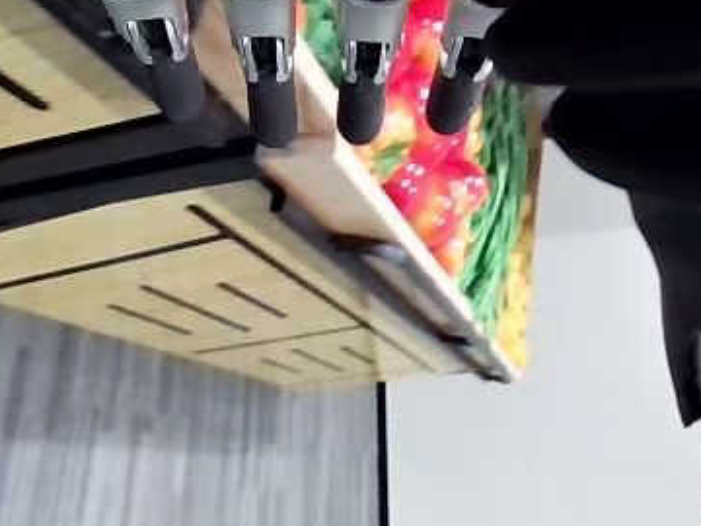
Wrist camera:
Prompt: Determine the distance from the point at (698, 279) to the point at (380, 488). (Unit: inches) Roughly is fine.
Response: Somewhere around 68 inches.

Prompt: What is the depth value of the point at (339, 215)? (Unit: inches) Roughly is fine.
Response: Its depth is about 23 inches.

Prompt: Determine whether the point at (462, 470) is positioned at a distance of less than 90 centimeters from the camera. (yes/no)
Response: No.

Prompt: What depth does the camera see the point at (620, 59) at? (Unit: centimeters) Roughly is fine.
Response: The depth is 5 centimeters.

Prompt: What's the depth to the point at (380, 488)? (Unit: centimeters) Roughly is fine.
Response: About 168 centimeters from the camera.

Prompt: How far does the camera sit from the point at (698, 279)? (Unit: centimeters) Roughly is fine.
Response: Depth: 7 centimeters.

